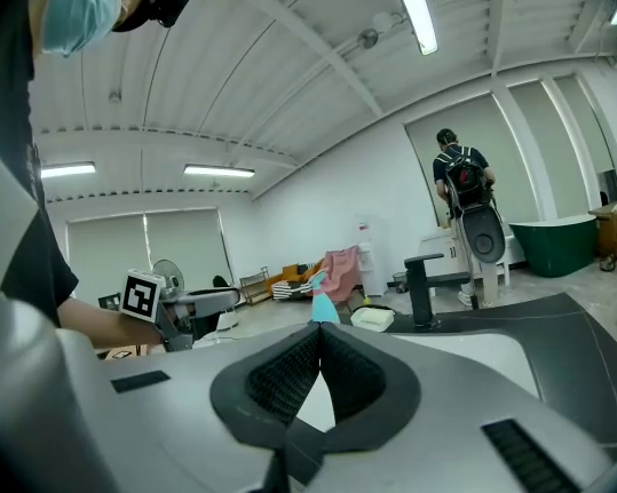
| extra depth of the point at column 231, row 192 over the point at column 420, row 148 | 2.2 meters |
| nearer of the point at column 196, row 240 and the point at column 248, row 198 | the point at column 196, row 240 |
| distance camera to the point at column 302, row 212 | 3.7 meters |
| more distant of the point at column 411, row 203 / the point at column 414, row 326 | the point at column 411, row 203 |
| the point at column 196, row 240 distance from the point at column 302, row 212 | 2.6 meters |
| straight-line distance the point at column 420, row 148 to the point at column 248, row 198 | 4.2 meters |
| distance between the point at column 231, row 192 and the point at column 411, row 203 | 4.2 meters |
